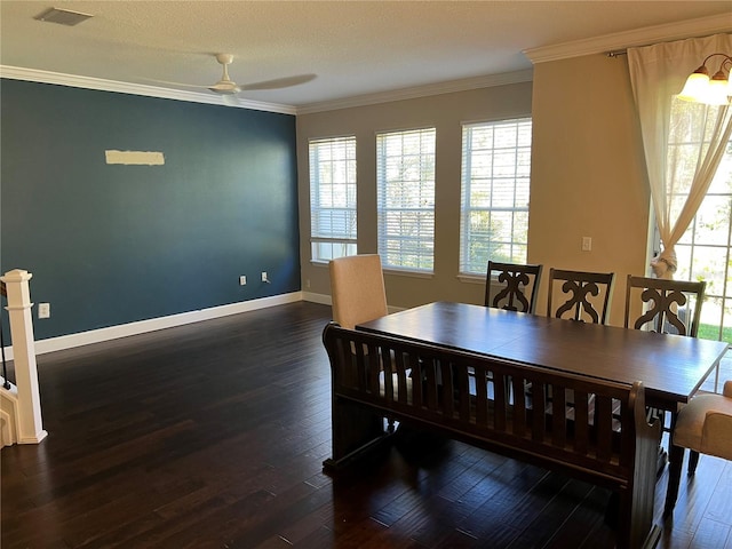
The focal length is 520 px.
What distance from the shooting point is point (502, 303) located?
17.5 feet

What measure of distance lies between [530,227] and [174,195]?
3852mm

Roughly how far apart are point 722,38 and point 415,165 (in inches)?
123

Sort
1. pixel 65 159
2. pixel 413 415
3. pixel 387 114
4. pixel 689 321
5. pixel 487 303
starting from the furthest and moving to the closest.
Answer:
1. pixel 387 114
2. pixel 65 159
3. pixel 487 303
4. pixel 689 321
5. pixel 413 415

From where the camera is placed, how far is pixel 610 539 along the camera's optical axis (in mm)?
2236

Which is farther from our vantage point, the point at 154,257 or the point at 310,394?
the point at 154,257

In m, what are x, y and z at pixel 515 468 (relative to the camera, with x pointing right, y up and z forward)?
(0.81, -1.06, 2.84)

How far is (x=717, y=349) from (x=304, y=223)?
547cm

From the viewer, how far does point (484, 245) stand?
549 cm

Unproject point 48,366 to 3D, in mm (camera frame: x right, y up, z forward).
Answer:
(-2786, -808, 4566)

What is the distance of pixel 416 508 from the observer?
247 centimetres

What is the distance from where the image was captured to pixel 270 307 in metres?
6.93

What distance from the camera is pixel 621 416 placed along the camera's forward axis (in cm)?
180

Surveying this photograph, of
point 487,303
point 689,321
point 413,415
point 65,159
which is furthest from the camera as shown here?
point 65,159

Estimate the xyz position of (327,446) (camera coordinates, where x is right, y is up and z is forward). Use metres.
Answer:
(-0.23, -1.02, 3.09)

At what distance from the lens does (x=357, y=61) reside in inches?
175

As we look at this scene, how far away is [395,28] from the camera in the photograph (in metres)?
3.53

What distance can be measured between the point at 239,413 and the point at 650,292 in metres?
2.71

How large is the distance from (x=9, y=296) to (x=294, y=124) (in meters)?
4.70

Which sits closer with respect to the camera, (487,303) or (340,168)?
(487,303)

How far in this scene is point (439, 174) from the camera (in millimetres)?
5684

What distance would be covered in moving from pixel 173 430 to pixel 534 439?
7.59ft

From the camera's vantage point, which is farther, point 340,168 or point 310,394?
point 340,168
